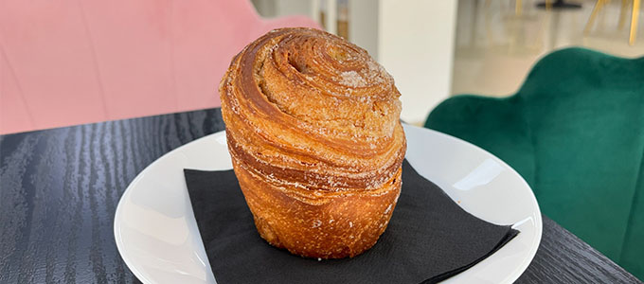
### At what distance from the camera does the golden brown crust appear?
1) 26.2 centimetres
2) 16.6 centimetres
1

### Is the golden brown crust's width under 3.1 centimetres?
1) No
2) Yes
1

